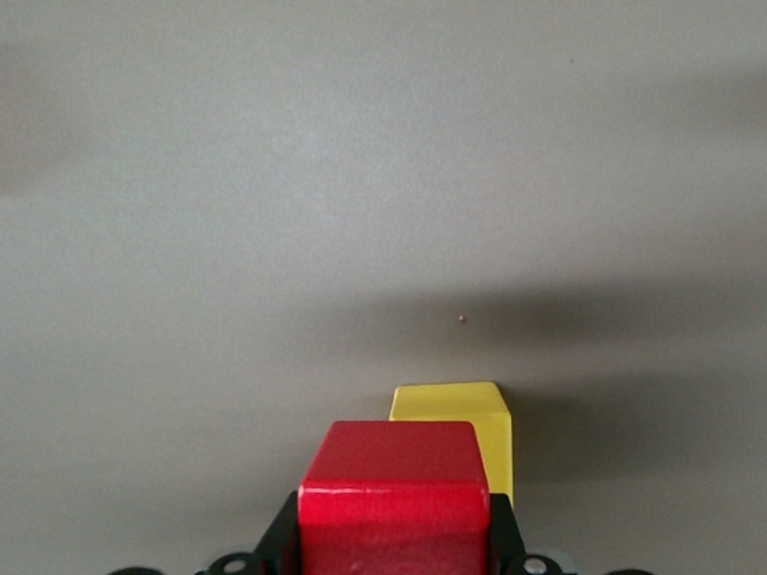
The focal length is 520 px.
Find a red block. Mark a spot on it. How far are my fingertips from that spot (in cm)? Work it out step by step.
Where the fingertips would meet: pixel (397, 520), depth ~ 16.4 cm
Red block: pixel (394, 515), depth ~ 13.5 cm
Ahead = object depth - fingertip depth = 13.5 - 16.4 = -2.9 cm
Right of the fingertips ~ 0.1 cm
Down from the fingertips ~ -1.2 cm
Straight-line distance = sqrt(ahead**2 + right**2 + down**2) = sqrt((-2.9)**2 + 0.1**2 + (-1.2)**2) = 3.1 cm
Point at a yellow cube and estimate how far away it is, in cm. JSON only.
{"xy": [474, 402], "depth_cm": 21.8}
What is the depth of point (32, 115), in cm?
22.2
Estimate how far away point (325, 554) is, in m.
0.135
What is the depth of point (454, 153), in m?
0.226
